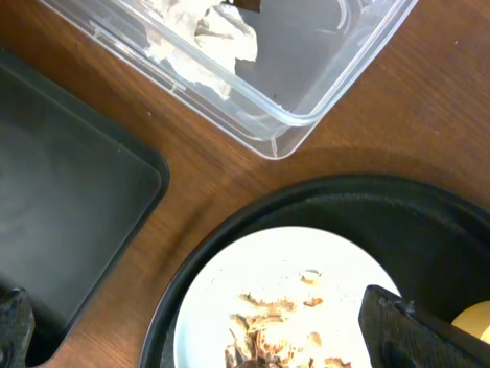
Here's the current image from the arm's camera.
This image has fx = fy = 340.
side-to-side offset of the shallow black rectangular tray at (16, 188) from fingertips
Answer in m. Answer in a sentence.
The left-right offset of the shallow black rectangular tray at (16, 188) with respect to the end effector is 0.159 m left.
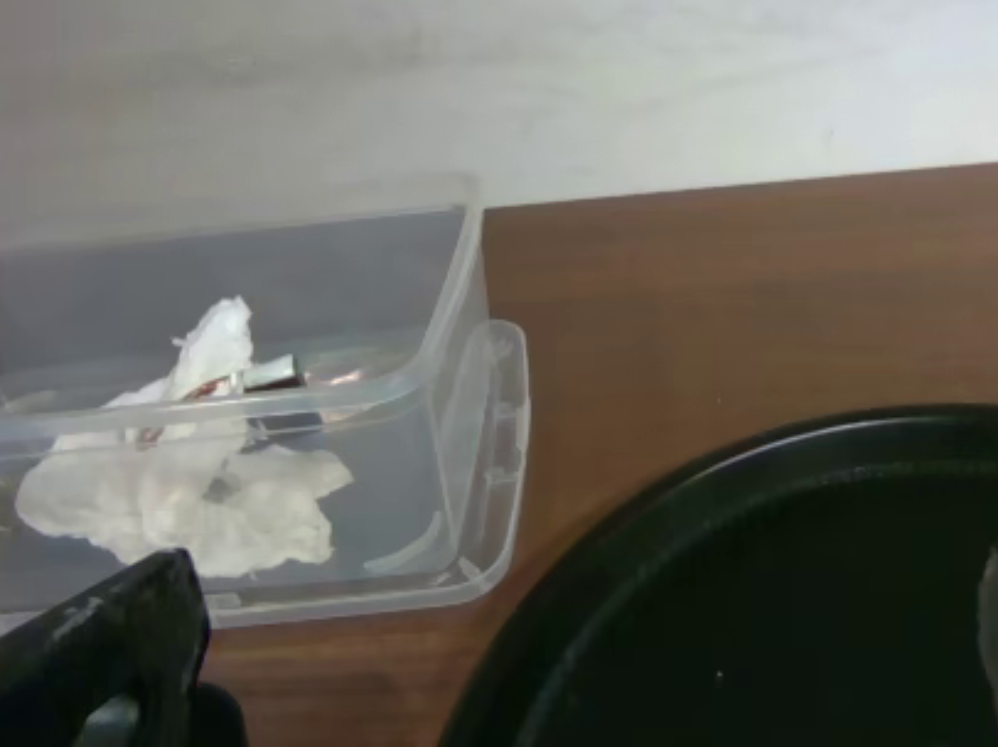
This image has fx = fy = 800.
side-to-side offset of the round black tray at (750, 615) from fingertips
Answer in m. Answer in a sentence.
The left-right offset of the round black tray at (750, 615) with respect to the end effector is 0.054 m right.
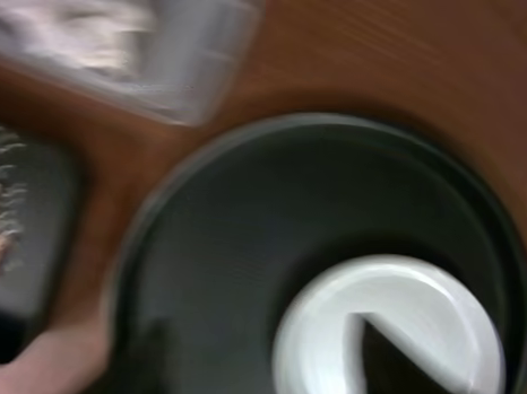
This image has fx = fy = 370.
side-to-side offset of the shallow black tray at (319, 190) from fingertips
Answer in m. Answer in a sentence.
The left-right offset of the shallow black tray at (319, 190) with respect to the end effector is 0.045 m right.
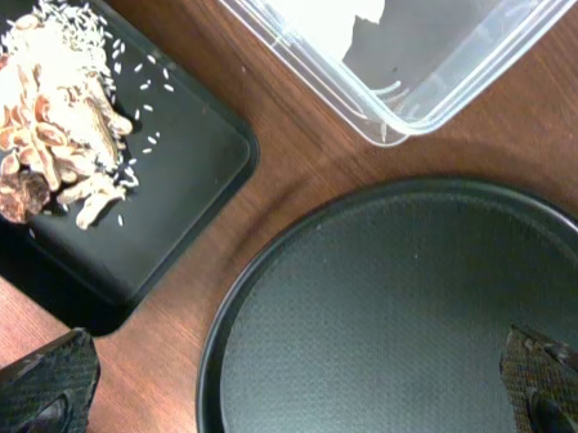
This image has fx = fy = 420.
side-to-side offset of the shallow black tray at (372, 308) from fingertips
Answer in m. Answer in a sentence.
The left-right offset of the shallow black tray at (372, 308) with respect to the end effector is 0.055 m right.
